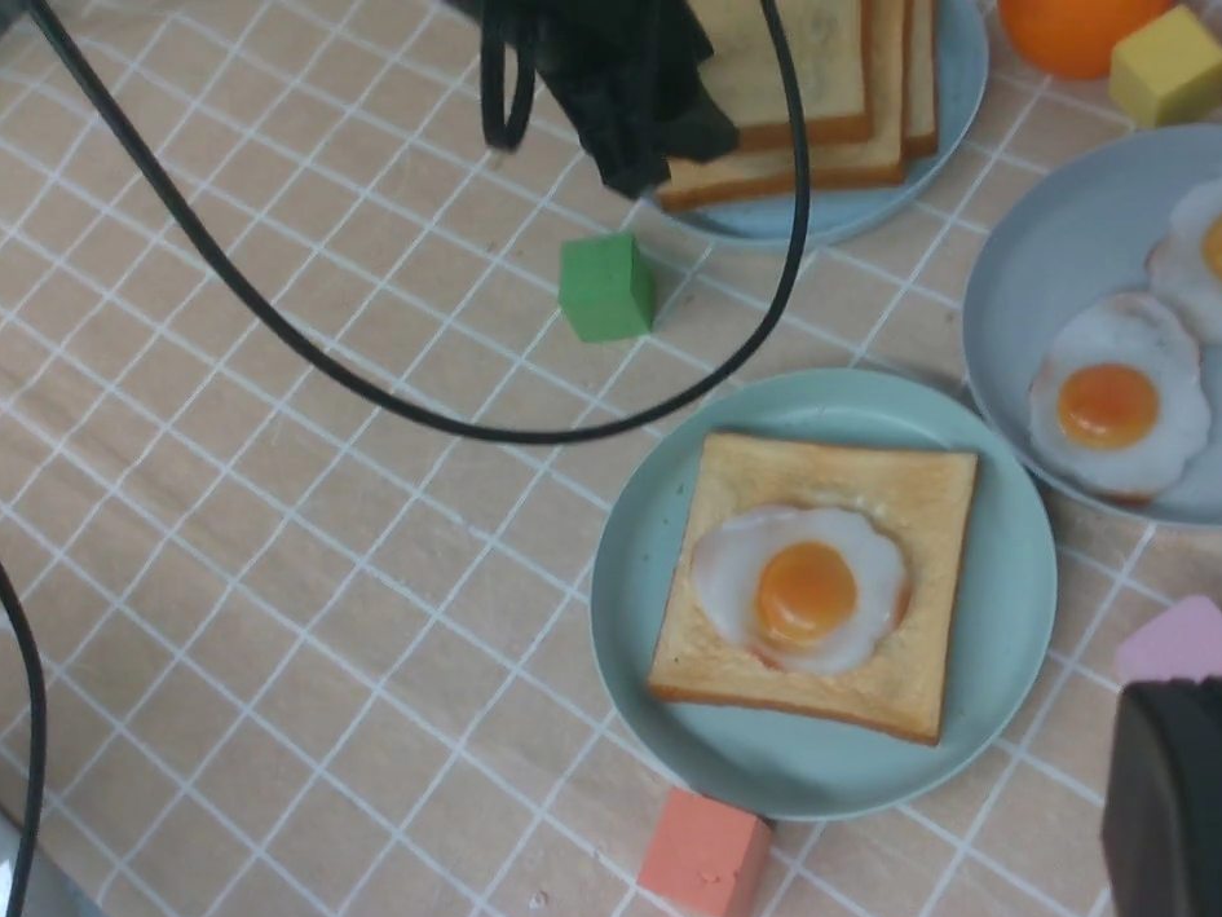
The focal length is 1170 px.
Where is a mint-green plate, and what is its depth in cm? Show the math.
Location: (790, 767)
Edge pixels: (658, 759), (989, 428)
Apparent size = √((989 − 658)² + (759 − 428)²) = 468 px
Real size ≈ 18.7 cm
Depth = focal length × real size ÷ apparent size = 1170 × 18.7 ÷ 468 = 46.8 cm
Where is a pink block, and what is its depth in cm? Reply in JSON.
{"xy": [1187, 644], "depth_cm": 40.8}
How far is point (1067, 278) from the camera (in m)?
0.514
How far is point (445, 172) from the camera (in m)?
0.634
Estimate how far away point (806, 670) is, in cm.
44.9
